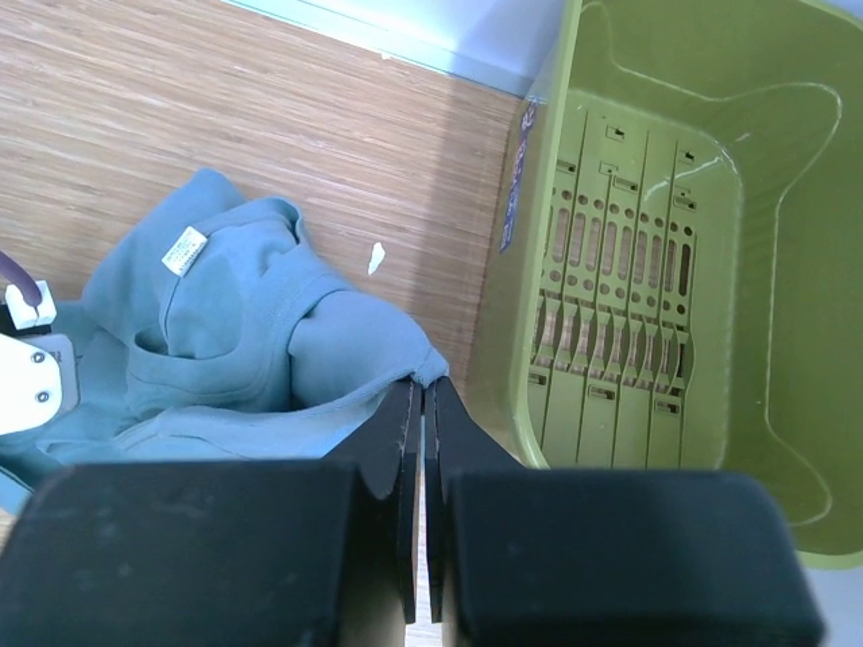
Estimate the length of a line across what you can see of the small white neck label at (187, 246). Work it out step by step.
Physical size: about 3.1 cm
Opposite edges: (171, 269), (198, 233)
Size in pixels = sqrt((198 - 171)^2 + (269 - 233)^2) = 45 px
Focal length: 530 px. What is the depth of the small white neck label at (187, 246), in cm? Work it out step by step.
Depth = focal length * physical size / size in pixels = 530 * 3.1 / 45 = 36.5 cm
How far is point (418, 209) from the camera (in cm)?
45.8
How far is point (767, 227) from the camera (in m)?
0.475
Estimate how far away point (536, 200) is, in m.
0.302
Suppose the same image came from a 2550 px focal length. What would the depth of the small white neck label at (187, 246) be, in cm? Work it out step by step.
Depth = focal length * physical size / size in pixels = 2550 * 3.1 / 45 = 175.7 cm
